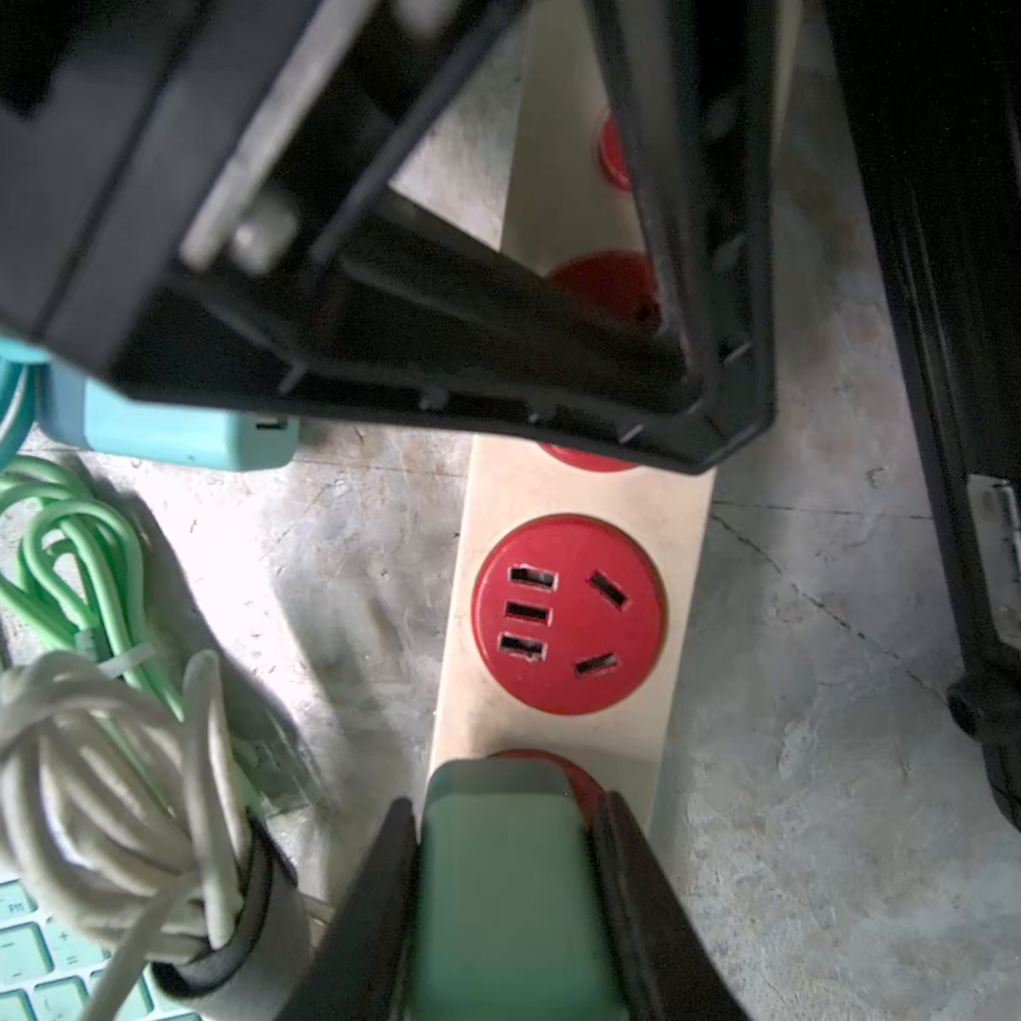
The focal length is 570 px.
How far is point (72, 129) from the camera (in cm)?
3.7
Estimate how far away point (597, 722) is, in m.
0.11
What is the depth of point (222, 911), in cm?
10.1
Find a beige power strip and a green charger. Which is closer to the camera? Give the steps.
Beige power strip: at (496, 496), depth ≈ 10.8 cm
Green charger: at (505, 892), depth ≈ 7.7 cm
Depths: 7.7 < 10.8
Answer: green charger
